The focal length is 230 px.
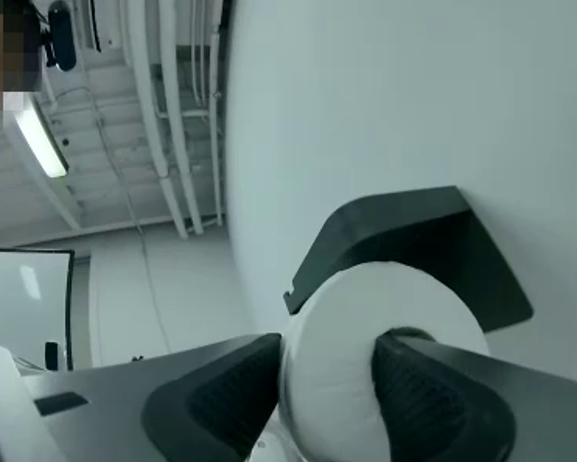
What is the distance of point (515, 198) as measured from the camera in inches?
3.79

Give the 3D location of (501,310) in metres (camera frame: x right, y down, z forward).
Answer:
(0.134, 0.054, 0.110)

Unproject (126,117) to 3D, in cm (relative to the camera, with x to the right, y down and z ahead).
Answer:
(-128.3, -84.6, 157.2)

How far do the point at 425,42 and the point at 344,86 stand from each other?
0.117m

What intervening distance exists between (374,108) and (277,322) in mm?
791

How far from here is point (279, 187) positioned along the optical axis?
0.535 metres

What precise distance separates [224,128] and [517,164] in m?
1.739

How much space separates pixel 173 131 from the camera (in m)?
1.503

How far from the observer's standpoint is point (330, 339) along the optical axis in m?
0.088

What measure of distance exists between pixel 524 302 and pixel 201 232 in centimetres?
273.7

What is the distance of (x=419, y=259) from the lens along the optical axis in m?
0.170

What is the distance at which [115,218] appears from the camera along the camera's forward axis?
2.341 metres

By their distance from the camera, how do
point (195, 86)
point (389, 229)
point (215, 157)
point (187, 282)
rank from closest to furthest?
point (389, 229)
point (195, 86)
point (215, 157)
point (187, 282)

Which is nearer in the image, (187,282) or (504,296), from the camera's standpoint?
(504,296)

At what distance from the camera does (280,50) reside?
0.403 m

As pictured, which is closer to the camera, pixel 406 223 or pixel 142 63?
pixel 406 223

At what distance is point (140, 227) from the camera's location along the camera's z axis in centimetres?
254.0
